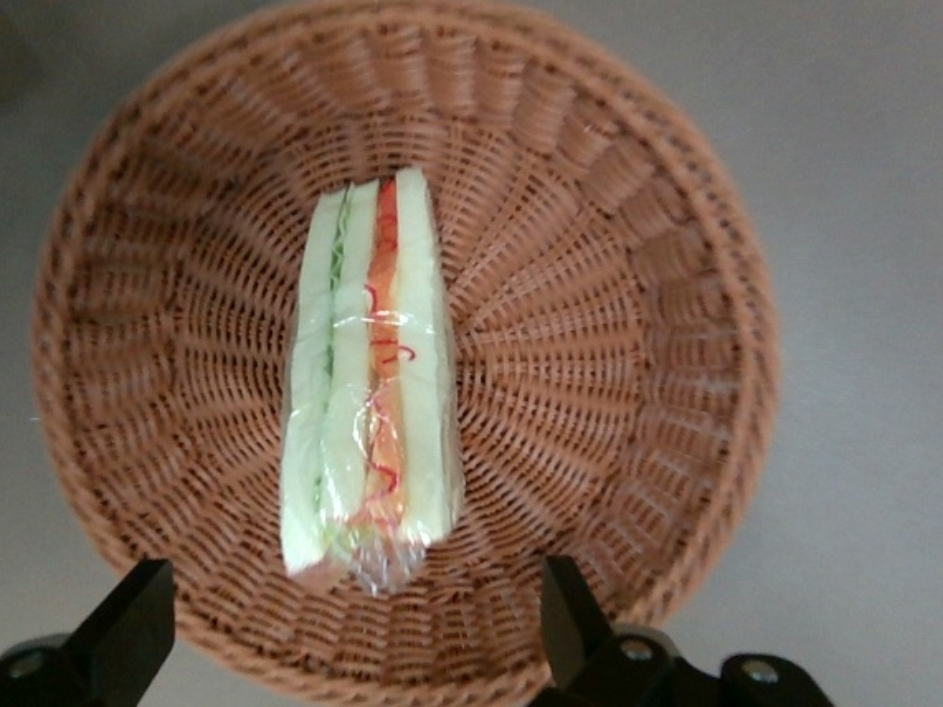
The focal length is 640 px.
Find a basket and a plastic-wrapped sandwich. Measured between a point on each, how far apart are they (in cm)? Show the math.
Basket: at (606, 329), depth ≈ 29.2 cm
Plastic-wrapped sandwich: at (369, 387), depth ≈ 23.4 cm
Gap in the image plane ≈ 10.3 cm
Depth gap = 29.2 - 23.4 = 5.8 cm
Distance = √(gap in the image plane² + depth gap²) = √(10.3² + 5.8²) = 11.8 cm
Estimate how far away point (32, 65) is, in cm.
29.7
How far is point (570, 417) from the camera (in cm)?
29.5
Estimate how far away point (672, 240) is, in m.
0.26
